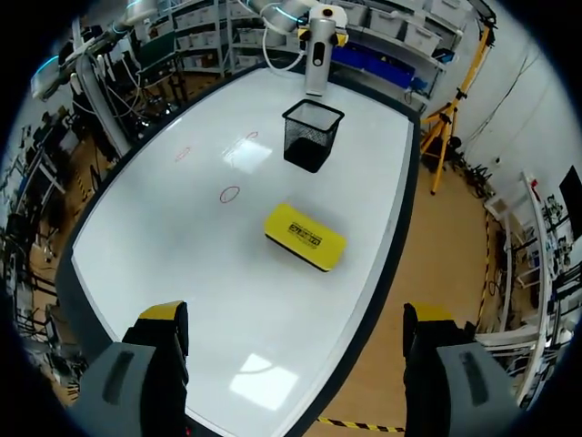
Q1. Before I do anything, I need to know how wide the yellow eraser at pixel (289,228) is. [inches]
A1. 2.1 in.

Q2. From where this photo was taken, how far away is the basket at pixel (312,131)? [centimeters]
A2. 25.6 cm.

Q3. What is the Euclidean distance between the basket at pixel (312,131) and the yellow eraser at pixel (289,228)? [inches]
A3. 5.6 in.

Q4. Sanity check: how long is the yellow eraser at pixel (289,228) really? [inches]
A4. 4.4 in.

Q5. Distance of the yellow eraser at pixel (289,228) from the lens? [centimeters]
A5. 25.8 cm.

